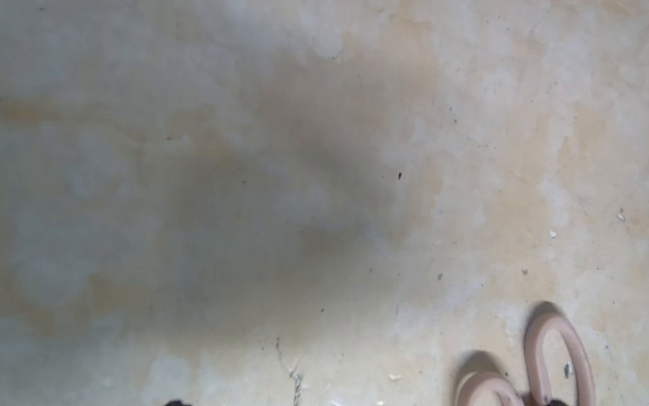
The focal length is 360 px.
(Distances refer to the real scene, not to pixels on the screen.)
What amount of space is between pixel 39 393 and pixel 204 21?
126 millimetres

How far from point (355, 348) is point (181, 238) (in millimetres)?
75

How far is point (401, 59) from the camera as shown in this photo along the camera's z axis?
15.1 cm

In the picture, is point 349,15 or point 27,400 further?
point 349,15

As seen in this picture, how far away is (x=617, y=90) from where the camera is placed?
0.171 m

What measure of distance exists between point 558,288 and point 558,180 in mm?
49

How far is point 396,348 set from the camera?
14.4 cm

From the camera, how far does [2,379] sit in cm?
12.4

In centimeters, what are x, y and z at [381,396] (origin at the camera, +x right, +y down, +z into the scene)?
(2.3, 7.3, 14.2)

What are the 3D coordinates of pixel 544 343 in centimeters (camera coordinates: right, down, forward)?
(10.4, 6.3, 15.7)

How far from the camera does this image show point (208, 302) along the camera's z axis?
0.134 meters

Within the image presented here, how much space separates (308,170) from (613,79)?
0.548 feet

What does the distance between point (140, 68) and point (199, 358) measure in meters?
0.095

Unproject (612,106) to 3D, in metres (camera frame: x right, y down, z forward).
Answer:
(0.151, -0.048, 0.170)

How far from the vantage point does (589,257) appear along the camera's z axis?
16.3 cm

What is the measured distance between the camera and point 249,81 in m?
0.141

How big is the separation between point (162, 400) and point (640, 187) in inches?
9.31

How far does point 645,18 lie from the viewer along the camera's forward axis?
17.7cm

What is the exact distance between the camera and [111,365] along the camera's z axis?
129mm

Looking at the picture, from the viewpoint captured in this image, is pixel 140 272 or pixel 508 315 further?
pixel 508 315
